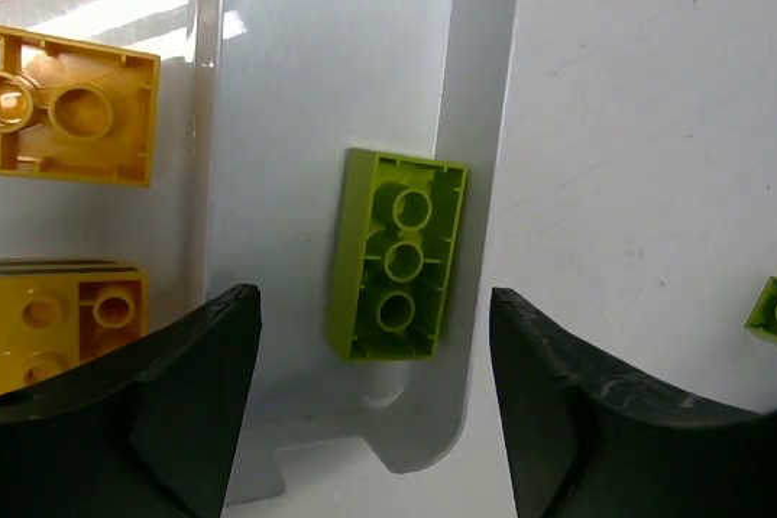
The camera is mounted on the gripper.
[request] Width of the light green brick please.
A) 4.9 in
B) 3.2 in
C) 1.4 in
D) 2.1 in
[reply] C)
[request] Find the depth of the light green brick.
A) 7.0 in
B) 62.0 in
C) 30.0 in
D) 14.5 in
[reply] A)
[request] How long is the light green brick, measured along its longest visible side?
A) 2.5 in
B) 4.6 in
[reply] A)
